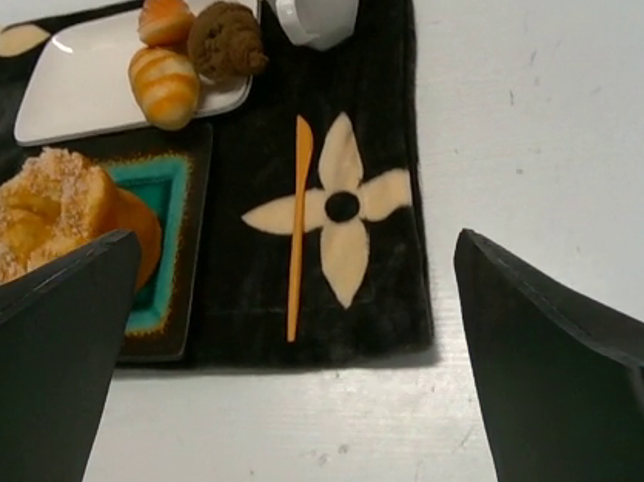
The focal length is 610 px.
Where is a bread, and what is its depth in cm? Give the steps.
Position in the image: (164, 79)
Endpoints: (131, 89), (199, 89)
Size in the image = 199 - 131 = 68 px
Physical size ~ 6.1 cm
Depth = focal length * physical size / size in the image = 610 * 6.1 / 68 = 54.7 cm
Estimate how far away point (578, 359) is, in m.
0.086
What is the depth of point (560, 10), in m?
0.513
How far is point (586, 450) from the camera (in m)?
0.084
